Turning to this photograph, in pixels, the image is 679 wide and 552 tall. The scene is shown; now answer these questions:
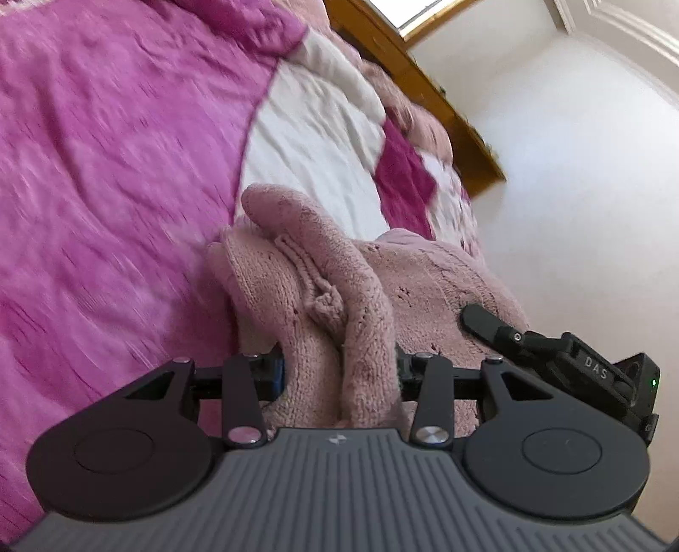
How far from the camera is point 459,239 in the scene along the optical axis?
33.12 inches

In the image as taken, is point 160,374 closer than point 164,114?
Yes

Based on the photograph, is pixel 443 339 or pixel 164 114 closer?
pixel 443 339

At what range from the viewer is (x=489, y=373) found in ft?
0.277

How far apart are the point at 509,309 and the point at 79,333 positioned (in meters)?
0.272

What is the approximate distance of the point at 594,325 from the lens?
128.0 centimetres

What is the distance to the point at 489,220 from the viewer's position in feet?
6.746

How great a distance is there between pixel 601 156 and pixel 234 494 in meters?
2.424

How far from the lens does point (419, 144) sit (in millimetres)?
923

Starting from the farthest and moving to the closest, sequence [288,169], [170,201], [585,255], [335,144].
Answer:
[585,255] → [335,144] → [288,169] → [170,201]

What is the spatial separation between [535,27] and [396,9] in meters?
1.414

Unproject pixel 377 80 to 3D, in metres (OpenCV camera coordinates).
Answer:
(0.099, -0.489, 0.728)

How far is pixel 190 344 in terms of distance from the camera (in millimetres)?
190

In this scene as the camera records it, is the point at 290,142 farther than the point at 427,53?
No

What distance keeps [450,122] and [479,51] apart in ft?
3.382

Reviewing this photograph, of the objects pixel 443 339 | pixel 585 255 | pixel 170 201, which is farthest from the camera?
pixel 585 255

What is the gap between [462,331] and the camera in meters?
0.174

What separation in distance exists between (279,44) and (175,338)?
1.948 feet

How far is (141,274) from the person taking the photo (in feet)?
0.609

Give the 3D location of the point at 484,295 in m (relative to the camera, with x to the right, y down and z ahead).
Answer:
(0.096, 0.019, 0.193)

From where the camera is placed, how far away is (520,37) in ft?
6.764

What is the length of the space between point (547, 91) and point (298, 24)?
8.280 feet

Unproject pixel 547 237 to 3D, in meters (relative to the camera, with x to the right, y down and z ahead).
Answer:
(1.306, -0.180, 1.678)
